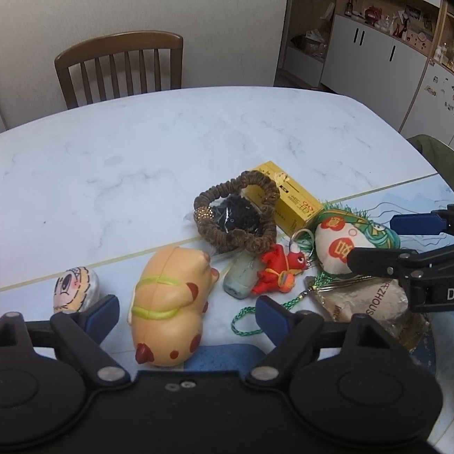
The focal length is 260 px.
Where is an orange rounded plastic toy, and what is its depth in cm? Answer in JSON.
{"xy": [170, 303], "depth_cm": 14.0}
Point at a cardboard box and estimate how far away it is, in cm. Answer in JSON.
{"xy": [296, 205], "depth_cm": 20.3}
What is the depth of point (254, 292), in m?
0.178
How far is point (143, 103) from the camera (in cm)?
36.1
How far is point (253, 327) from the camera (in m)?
0.175
